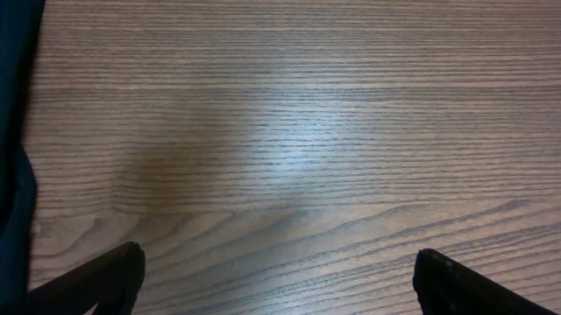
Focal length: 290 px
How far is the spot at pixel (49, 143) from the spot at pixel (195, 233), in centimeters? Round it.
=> Approx. 12 centimeters
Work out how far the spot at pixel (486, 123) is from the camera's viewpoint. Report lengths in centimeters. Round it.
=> Approx. 23 centimeters
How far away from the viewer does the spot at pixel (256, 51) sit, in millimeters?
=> Approx. 209 millimeters
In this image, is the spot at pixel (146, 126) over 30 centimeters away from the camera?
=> No
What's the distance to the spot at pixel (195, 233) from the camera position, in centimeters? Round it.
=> Approx. 21 centimeters
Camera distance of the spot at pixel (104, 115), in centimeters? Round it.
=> Approx. 20 centimeters
